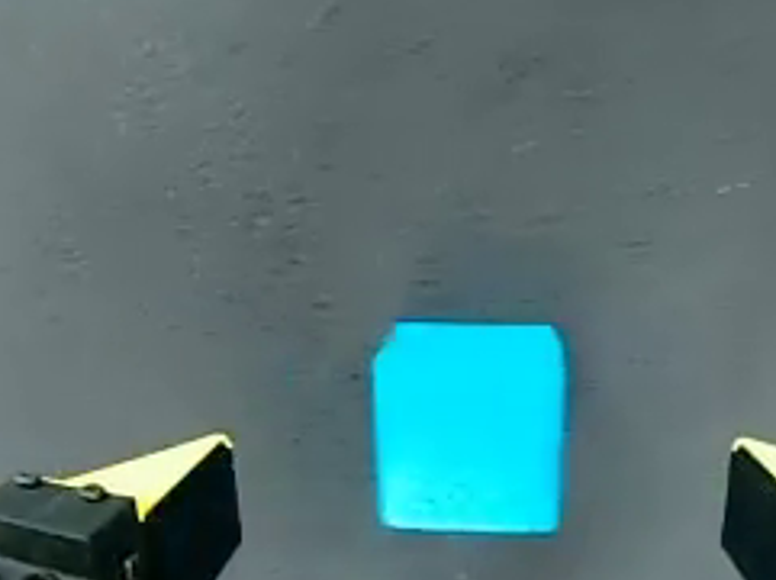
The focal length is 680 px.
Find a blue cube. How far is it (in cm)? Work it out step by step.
Position in the image: (465, 394)
Endpoints: (375, 428), (561, 428)
Apparent size = 561 − 375 = 186 px
True size ≈ 3.0 cm
Distance = focal length × true size ÷ apparent size = 680 × 3.0 ÷ 186 = 11.0 cm
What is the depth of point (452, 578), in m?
0.133
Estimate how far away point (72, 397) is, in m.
0.136
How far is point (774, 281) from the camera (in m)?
0.129
